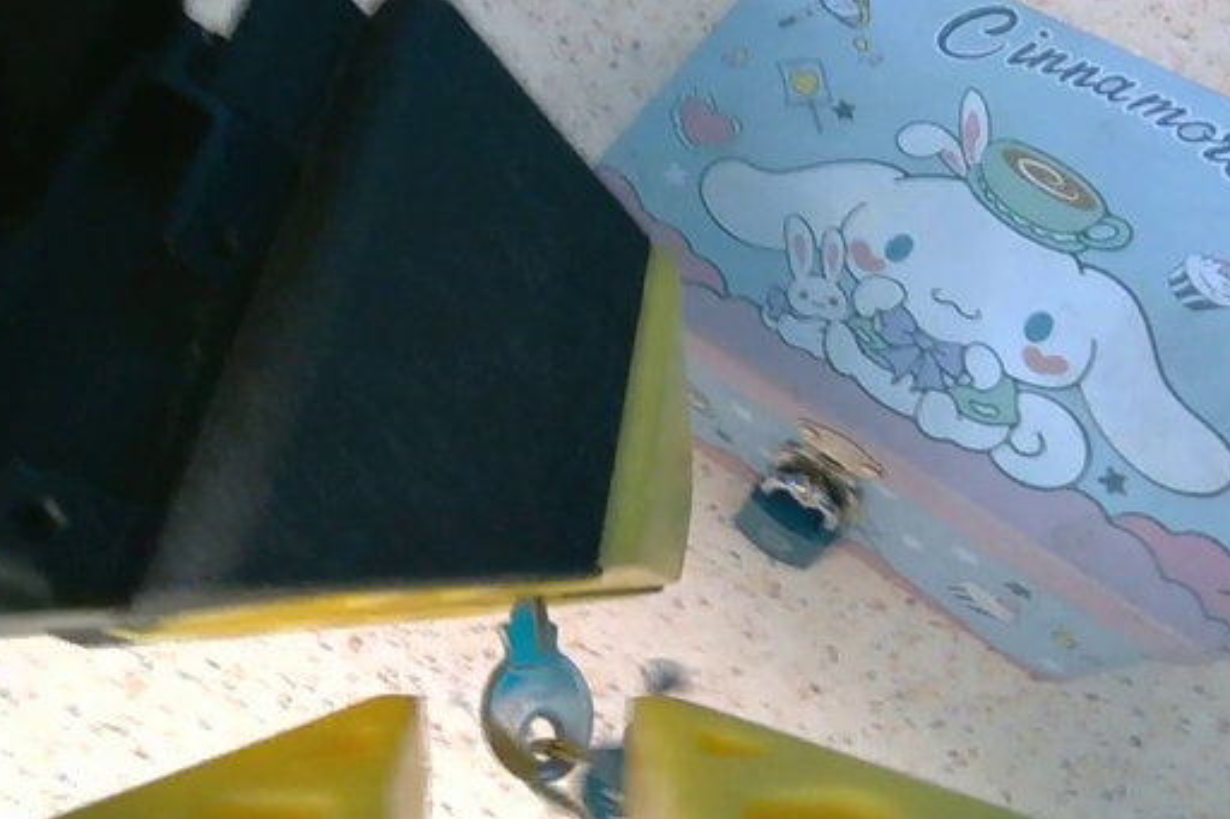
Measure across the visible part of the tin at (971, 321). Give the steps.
Real size ≈ 14.2 cm
Edges: (868, 550), (1098, 40)
Size in pixels = sqrt((1098 - 868)^2 + (550 - 40)^2) = 559 px
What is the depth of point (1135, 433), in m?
0.20
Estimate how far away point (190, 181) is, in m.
0.07
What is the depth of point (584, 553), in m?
0.08
